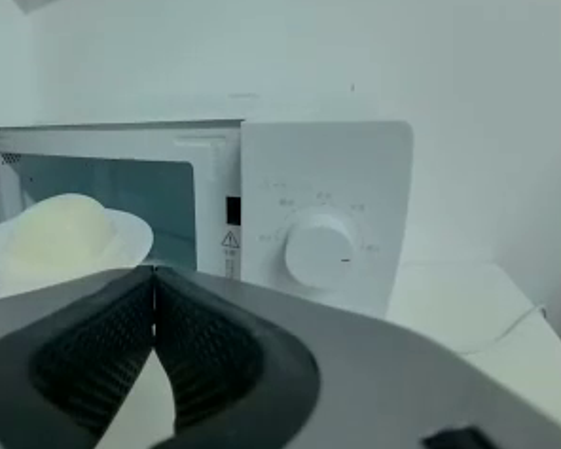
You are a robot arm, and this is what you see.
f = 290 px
- How far back from pixel (50,317) is pixel (351,321) along the optical axis? I need it in m.
- 0.029 m.
- Is a dial in the frame? Answer yes or no.
- Yes.
